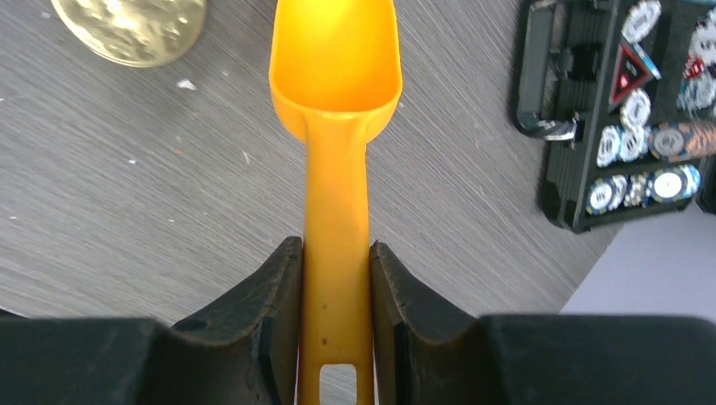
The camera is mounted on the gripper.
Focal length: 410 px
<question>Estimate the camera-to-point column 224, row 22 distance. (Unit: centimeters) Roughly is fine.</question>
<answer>27 cm</answer>
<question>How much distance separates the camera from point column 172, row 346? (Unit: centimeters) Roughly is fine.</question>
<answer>4 cm</answer>
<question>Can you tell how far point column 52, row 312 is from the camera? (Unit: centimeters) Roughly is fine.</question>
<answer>27 cm</answer>
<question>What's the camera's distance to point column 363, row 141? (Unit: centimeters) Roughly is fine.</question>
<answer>16 cm</answer>
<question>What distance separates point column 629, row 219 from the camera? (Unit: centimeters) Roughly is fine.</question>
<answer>46 cm</answer>
